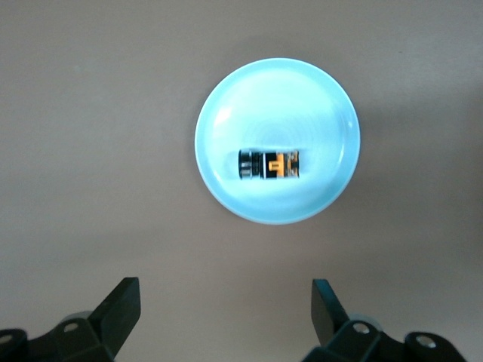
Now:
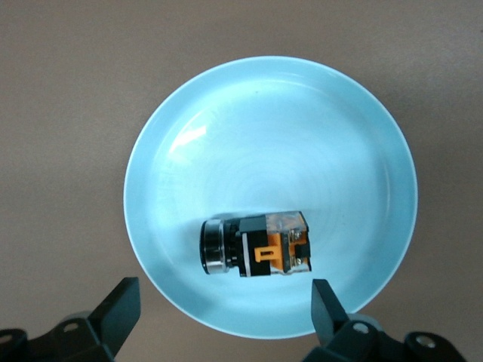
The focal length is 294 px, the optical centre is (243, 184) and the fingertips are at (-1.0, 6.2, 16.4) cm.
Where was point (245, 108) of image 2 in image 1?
[265, 87]
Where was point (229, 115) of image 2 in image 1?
[256, 90]
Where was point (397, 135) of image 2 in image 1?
[349, 105]
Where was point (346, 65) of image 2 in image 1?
[324, 65]
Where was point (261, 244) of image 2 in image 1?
[272, 159]
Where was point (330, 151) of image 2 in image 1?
[313, 113]
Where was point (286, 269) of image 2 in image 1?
[285, 175]
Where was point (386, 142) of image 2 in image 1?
[344, 108]
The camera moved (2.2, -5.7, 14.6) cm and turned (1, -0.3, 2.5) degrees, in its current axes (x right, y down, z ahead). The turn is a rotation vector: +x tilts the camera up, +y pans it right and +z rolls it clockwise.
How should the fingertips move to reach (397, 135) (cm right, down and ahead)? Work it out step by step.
Match in image 1: (349, 105)
Lens distortion: small
With the camera's turn undone = (349, 105) rotated by (-1, 0.3, -2.5) degrees = (347, 106)
Parallax in x = 347 − 397 = -50 px
Pixels from centre = 347 − 243 = 104 px
Depth = (focal length × move right − pixels from centre × move ahead) / parallax = (294 × 2.2 − 104 × 14.6) / (-50) = (646.8 − 1518.4) / (-50) = -871.6 / (-50) = 17.4 cm
Right of the camera = (x − centre x) × depth / focal length = (397 − 243) × 17.4 / 294 = 9.1 cm
Down from the camera = (y − centre y) × depth / focal length = (135 − 184) × 17.4 / 294 = -2.9 cm
From the fingertips = (right, down, depth) − fingertips = (9.1, -2.9, 17.4) − (-1.0, 6.2, 16.4) = (10.1, -9.1, 1.0) cm
Would the fingertips close on that exact spot? no
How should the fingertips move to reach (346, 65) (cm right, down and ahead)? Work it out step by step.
Match in image 1: (324, 65)
Lens distortion: small
With the camera's turn undone = (324, 65) rotated by (-1, 0.3, -2.5) degrees = (320, 67)
Parallax in x = 320 − 346 = -26 px
Pixels from centre = 320 − 243 = 77 px
Depth = (focal length × move right − pixels from centre × move ahead) / parallax = (294 × 2.2 − 77 × 14.6) / (-26) = (646.8 − 1124.2) / (-26) = -477.4 / (-26) = 18.4 cm
Right of the camera = (x − centre x) × depth / focal length = (346 − 243) × 18.4 / 294 = 6.4 cm
Down from the camera = (y − centre y) × depth / focal length = (65 − 184) × 18.4 / 294 = -7.4 cm
From the fingertips = (right, down, depth) − fingertips = (6.4, -7.4, 18.4) − (-1.0, 6.2, 16.4) = (7.4, -13.6, 2.0) cm
Would the fingertips close on that exact spot? no
